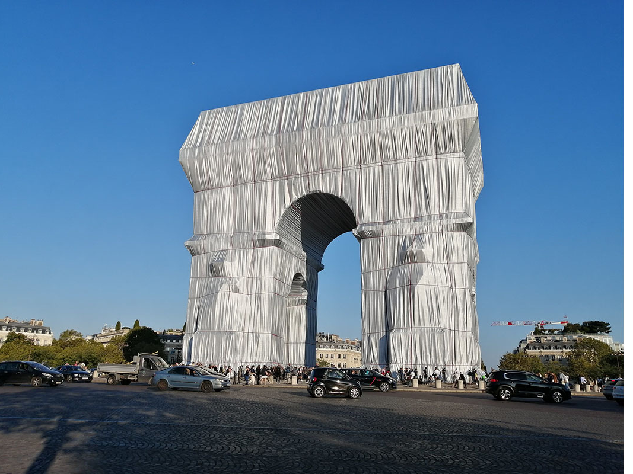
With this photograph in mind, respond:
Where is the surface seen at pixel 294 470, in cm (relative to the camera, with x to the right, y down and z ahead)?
(-27, 292, 680)

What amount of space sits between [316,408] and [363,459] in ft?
25.9

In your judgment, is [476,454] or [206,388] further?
[206,388]

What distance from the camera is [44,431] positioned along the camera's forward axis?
968 centimetres

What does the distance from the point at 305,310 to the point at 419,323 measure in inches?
455

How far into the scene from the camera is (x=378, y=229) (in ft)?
109

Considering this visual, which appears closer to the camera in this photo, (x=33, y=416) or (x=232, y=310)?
(x=33, y=416)

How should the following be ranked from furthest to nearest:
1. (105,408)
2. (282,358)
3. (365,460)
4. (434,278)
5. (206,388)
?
(282,358)
(434,278)
(206,388)
(105,408)
(365,460)

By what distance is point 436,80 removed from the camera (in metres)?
33.5

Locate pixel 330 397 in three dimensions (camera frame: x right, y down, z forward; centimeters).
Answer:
(54, 612, 2086)

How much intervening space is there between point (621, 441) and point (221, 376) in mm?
15884

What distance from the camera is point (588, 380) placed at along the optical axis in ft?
197

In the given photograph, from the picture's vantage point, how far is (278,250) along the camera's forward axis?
36304 mm

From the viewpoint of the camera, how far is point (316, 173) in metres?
35.7

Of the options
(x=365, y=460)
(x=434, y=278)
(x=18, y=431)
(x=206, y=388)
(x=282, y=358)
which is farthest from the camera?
(x=282, y=358)

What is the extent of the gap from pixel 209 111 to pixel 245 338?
17313 mm

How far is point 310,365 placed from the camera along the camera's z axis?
40.2 metres

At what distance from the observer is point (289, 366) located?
37942 mm

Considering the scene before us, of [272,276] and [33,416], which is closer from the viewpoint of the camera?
[33,416]

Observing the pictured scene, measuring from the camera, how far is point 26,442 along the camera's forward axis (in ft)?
27.8

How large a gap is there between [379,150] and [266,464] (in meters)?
28.3

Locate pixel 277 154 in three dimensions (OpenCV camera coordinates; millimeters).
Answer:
(-2573, -5478, 36334)

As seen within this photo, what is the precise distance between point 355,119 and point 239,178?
29.5ft
